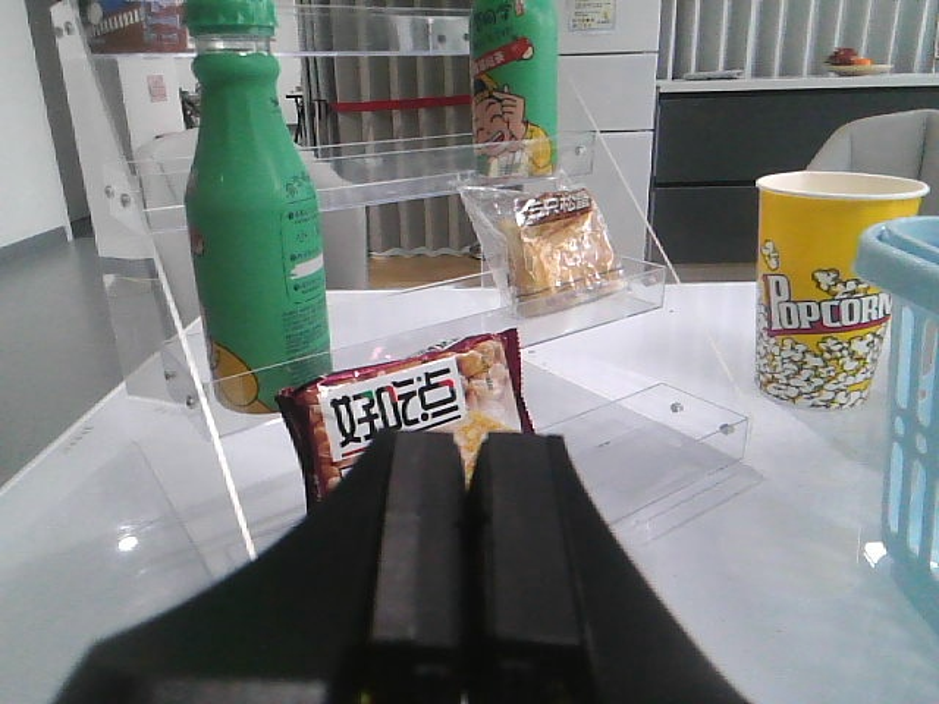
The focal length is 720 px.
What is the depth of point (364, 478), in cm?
9.8
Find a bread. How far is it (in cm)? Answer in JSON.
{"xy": [550, 250], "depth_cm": 49.5}
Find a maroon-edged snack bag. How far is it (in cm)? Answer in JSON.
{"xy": [411, 411], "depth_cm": 37.3}
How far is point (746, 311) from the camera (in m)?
0.819
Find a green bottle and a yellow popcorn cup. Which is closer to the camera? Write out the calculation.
Green bottle: at (257, 235), depth ≈ 35.4 cm
Yellow popcorn cup: at (831, 292), depth ≈ 54.6 cm
Compare the depths: 35.4 < 54.6
Closer: green bottle
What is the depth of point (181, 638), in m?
0.063
